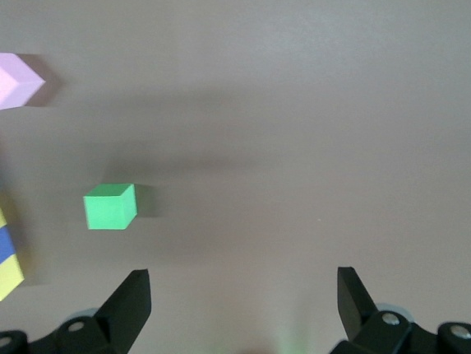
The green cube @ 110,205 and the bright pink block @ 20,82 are 22.5 centimetres apart.
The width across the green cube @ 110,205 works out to 8.3 centimetres.
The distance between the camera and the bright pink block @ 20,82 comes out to 46.8 centimetres.
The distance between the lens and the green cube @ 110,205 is 52.4 centimetres.
